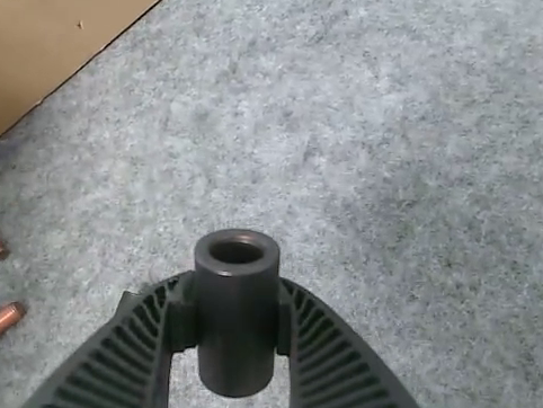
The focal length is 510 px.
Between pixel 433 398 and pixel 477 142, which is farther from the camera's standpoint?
pixel 477 142

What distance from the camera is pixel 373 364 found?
93mm

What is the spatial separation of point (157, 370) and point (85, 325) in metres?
0.17

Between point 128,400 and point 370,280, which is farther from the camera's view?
point 370,280

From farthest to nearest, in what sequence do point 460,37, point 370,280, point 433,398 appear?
point 460,37 → point 370,280 → point 433,398

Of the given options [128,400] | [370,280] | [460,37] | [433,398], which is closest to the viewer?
[128,400]

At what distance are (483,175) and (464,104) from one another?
0.120ft

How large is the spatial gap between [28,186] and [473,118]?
24.1 cm

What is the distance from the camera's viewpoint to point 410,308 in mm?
212

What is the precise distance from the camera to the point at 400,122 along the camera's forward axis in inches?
9.56

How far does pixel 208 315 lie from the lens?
11.3 cm

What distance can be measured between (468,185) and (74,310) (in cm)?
19.7

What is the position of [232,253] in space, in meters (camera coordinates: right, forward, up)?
(-0.009, 0.121, -0.012)

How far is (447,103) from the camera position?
0.24m

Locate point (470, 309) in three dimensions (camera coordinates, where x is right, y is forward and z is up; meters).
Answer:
(0.080, 0.206, -0.042)

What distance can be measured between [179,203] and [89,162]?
0.07 m

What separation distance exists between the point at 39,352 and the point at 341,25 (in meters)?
0.23

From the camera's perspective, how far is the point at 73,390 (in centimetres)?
8.4

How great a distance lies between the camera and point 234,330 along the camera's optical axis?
11.3cm

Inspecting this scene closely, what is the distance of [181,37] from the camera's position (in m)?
0.30

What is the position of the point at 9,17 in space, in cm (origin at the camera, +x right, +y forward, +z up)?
(-13.4, 26.0, 9.6)

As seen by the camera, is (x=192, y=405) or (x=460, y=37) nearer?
(x=192, y=405)

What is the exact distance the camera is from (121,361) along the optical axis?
9.3 cm
